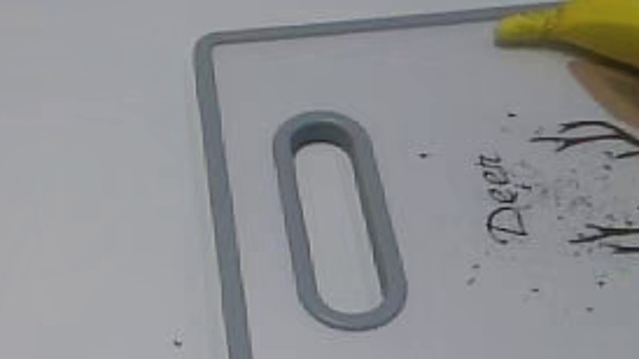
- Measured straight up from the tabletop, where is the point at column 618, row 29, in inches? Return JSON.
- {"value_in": 1}
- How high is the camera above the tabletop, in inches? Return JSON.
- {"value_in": 13}
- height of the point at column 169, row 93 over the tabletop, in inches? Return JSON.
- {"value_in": 0}
